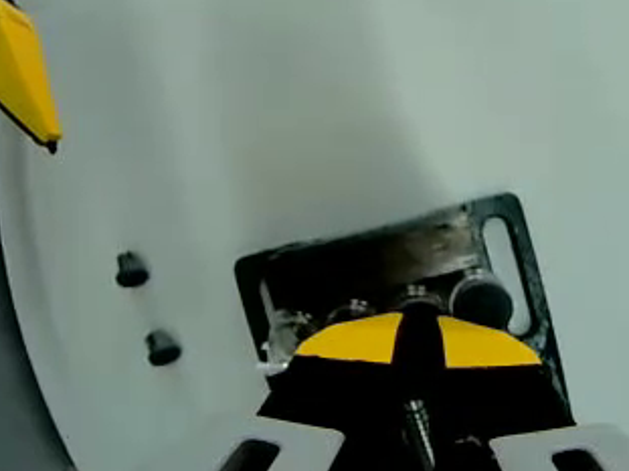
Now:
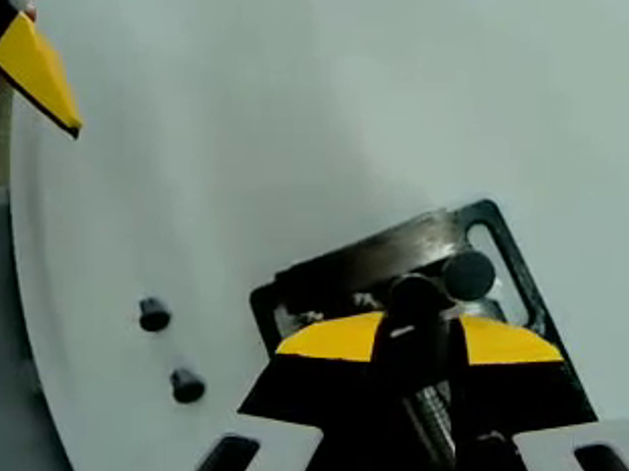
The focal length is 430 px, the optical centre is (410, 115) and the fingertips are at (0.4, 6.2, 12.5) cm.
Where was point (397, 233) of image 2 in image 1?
[409, 234]
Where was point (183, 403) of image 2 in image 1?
[158, 365]
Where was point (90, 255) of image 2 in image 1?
[72, 202]
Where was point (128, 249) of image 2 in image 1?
[117, 206]
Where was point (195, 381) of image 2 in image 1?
[172, 345]
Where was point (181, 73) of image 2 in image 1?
[190, 12]
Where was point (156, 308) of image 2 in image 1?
[135, 264]
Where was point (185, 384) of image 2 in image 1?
[161, 348]
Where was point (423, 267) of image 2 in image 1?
[433, 281]
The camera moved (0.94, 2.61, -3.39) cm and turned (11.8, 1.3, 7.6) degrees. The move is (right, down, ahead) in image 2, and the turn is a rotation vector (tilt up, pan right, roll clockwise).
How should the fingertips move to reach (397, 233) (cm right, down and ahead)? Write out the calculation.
Same point in image 1: (409, 234)
Lens distortion: small
Without the rotation = (409, 234) rotated by (-11.8, -1.3, -7.6) degrees = (422, 336)
Parallax in y = 336 - 233 = 103 px
Pixels from centre = 336 - 115 = 221 px
Depth = (focal length * move down - pixels from centre * move ahead) / parallax = (430 * 2.61 - 221 * (-3.39)) / 103 = (1122.3 - (-749.19)) / 103 = 1871.49 / 103 = 18.2 cm
Right of the camera = (x - centre x) * depth / focal length = (397 - 410) * 18.2 / 430 = -0.6 cm
Down from the camera = (y - centre y) * depth / focal length = (233 - 115) * 18.2 / 430 = 5.0 cm
From the fingertips = (right, down, depth) - fingertips = (-0.6, 5.0, 18.2) - (0.4, 6.2, 12.5) = (-1.0, -1.2, 5.7) cm
Would closing now pinch that exact spot? no
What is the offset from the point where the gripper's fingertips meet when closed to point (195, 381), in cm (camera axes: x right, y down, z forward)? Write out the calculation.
Same point in image 1: (172, 345)
Lens distortion: significant, but it mostly cancels in the depth
Without the rotation = (172, 345) rotated by (-11.8, -1.3, -7.6) degrees = (164, 517)
Parallax in y = 517 - 381 = 136 px
Pixels from centre = 517 - 115 = 402 px
Depth = (focal length * move down - pixels from centre * move ahead) / parallax = (430 * 2.61 - 402 * (-3.39)) / 136 = (1122.3 - (-1362.78)) / 136 = 2485.08 / 136 = 18.3 cm
Right of the camera ~ -12.0 cm
Down from the camera ~ 14.8 cm
From the fingertips = (right, down, depth) - fingertips = (-12.0, 14.8, 18.3) - (0.4, 6.2, 12.5) = (-12.4, 8.6, 5.8) cm
Would closing now pinch that exact spot? no
